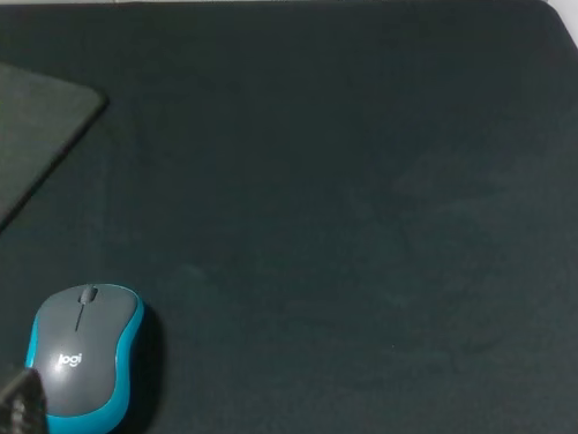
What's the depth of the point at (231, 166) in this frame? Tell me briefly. Looks like 50.6 cm.
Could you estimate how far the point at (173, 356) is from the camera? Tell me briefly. About 40.2 cm from the camera.
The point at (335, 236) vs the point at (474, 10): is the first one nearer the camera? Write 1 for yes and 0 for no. 1
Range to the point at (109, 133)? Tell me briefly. Depth: 52.6 cm.
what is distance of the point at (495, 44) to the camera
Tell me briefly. It's about 61.3 cm away.
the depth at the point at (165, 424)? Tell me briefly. Roughly 37.5 cm from the viewpoint.
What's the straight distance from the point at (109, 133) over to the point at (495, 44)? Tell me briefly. 33.5 cm
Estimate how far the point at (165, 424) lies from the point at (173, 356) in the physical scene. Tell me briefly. About 4.1 cm, straight-line.
